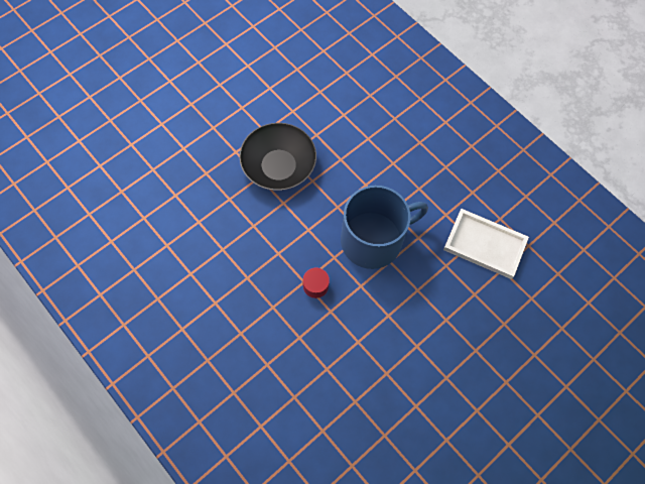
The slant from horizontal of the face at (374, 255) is 90°.
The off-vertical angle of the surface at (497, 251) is 90°.
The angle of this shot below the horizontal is 68°.
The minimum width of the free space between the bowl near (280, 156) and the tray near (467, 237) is 22.1 centimeters.
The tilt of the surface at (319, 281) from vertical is 90°.
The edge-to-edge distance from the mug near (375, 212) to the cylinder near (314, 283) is 4.4 centimeters.
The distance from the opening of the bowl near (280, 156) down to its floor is 2.8 centimeters.
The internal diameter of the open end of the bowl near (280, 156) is 11.1 centimeters.
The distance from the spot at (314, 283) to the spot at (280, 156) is 22.0 centimeters.
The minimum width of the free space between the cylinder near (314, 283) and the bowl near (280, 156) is 12.6 centimeters.
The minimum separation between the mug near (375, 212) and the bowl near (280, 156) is 8.2 centimeters.
